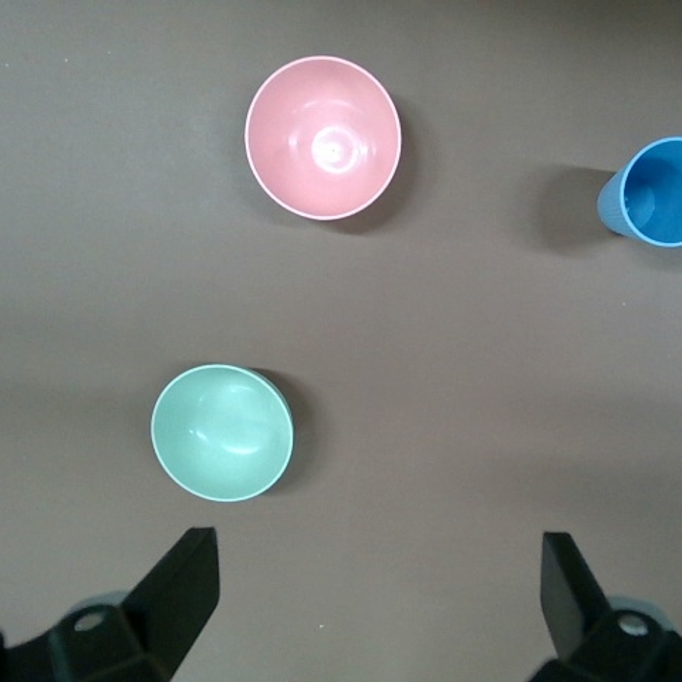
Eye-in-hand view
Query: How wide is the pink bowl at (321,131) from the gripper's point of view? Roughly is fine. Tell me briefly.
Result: Approximately 135mm.
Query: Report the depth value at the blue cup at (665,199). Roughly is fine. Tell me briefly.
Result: It's about 505mm away.
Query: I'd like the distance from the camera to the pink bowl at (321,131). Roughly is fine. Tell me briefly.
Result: It's about 510mm away.
